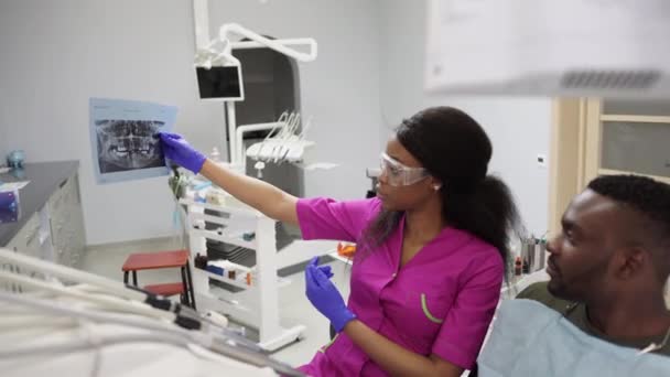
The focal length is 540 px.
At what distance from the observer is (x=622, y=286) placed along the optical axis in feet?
3.39

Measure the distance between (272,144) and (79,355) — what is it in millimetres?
2940

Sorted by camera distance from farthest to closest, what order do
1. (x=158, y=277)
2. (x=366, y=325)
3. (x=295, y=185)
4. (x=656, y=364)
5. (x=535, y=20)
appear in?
(x=295, y=185) > (x=158, y=277) > (x=366, y=325) > (x=656, y=364) > (x=535, y=20)

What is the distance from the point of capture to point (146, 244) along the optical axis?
487 cm

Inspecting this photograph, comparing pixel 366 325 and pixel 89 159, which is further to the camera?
pixel 89 159

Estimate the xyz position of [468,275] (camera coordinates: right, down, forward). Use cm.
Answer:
(34, 22, 137)

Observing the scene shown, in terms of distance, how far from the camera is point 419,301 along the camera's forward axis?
1.38 meters

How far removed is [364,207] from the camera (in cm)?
169

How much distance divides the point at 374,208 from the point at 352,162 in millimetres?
3783

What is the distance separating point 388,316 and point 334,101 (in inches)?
156

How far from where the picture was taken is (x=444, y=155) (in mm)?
1388

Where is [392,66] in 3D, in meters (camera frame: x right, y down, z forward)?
(0.55, -1.17, 5.16)

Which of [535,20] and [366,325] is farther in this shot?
[366,325]

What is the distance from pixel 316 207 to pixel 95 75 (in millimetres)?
3579

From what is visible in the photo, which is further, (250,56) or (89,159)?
(250,56)

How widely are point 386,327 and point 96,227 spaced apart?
3989mm

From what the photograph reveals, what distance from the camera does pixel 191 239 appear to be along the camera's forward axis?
317 cm

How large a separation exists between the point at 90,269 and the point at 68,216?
0.57 metres

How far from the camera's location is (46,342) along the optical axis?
0.57 m

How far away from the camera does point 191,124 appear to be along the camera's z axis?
4793 mm

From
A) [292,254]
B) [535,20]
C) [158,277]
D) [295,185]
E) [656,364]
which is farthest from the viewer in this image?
[295,185]

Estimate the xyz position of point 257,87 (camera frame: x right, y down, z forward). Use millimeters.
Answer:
(-971, -1261, 6742)

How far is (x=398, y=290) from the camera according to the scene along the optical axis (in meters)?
1.42
